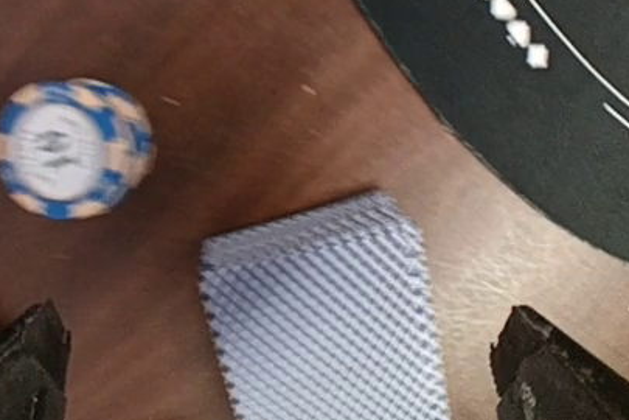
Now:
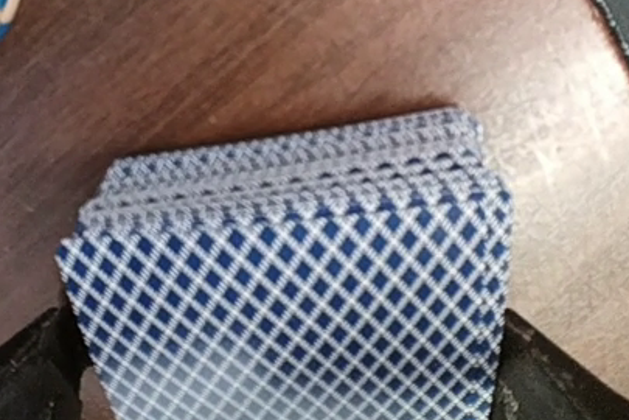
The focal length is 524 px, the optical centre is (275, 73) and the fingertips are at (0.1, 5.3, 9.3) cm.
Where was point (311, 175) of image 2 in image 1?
[313, 228]
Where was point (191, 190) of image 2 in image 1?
[252, 245]
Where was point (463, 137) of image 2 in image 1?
[379, 201]
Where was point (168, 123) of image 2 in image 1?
[232, 216]
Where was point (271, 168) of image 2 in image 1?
[288, 227]
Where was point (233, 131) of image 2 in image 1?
[266, 215]
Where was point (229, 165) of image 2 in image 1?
[267, 231]
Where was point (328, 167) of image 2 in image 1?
[319, 224]
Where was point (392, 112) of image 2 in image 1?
[345, 196]
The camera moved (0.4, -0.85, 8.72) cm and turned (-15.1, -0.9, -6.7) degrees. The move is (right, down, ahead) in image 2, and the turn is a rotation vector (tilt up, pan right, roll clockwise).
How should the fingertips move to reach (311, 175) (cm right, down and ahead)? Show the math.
Match in image 1: (313, 228)
Lens distortion: small
Without the rotation = (313, 228) rotated by (15.1, 0.9, 6.7) degrees = (310, 90)
Shift in y = 90 − 175 = -85 px
Pixels from centre = 90 − 73 = 17 px
Depth = (focal length × move down − pixels from centre × move ahead) / shift = (524 × (-0.85) − 17 × 8.72) / (-85) = (-445.4 − 148.24) / (-85) = -593.64 / (-85) = 7.0 cm
Right of the camera = (x − centre x) × depth / focal length = (311 − 275) × 7.0 / 524 = 0.5 cm
Down from the camera = (y − centre y) × depth / focal length = (175 − 73) × 7.0 / 524 = 1.4 cm
From the fingertips = (right, down, depth) − fingertips = (0.5, 1.4, 7.0) − (0.1, 5.3, 9.3) = (0.4, -3.9, -2.3) cm
If I closed now, would that point be between the fingertips? no
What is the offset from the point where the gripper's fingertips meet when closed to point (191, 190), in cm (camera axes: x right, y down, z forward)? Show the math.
Match in image 1: (252, 245)
Lens distortion: too large to triangulate
Estimated depth ≈ 7.5 cm
Right of the camera = (x − centre x) × depth / focal length = (191 − 275) × 7.5 / 524 = -1.2 cm
Down from the camera = (y − centre y) × depth / focal length = (190 − 73) × 7.5 / 524 = 1.7 cm
From the fingertips = (right, down, depth) − fingertips = (-1.2, 1.7, 7.5) − (0.1, 5.3, 9.3) = (-1.3, -3.6, -1.8) cm
If I closed now, would that point be between the fingertips? no
